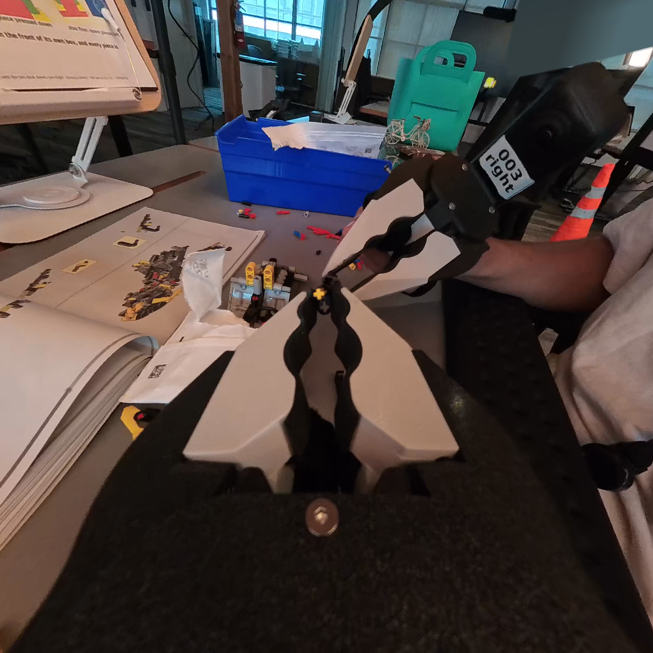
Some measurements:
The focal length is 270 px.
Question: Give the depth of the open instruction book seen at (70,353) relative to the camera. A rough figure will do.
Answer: 18 cm.

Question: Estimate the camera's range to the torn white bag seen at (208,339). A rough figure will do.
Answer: 20 cm.

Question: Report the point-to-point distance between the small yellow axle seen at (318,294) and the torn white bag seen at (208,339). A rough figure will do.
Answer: 11 cm.

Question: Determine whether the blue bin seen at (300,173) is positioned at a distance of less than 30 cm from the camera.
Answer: No.

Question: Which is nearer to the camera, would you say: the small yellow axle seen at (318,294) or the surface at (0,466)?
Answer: The small yellow axle seen at (318,294).

